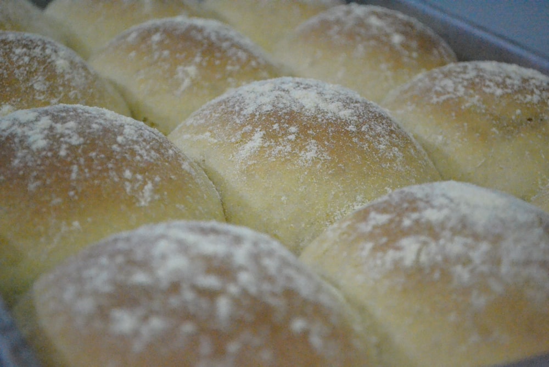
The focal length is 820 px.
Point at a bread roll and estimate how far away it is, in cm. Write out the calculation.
Pixel: (300, 154)
Endpoints: (168, 136), (433, 167)
Apparent span = √((433 - 168)² + (167 - 136)²) = 267 px
Physical span ≈ 7.5 cm
Depth = focal length · physical span / apparent span = 820 · 7.5 / 267 = 23.0 cm
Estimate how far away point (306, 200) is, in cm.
22.1
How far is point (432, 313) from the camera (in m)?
0.180
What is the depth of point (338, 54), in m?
0.302
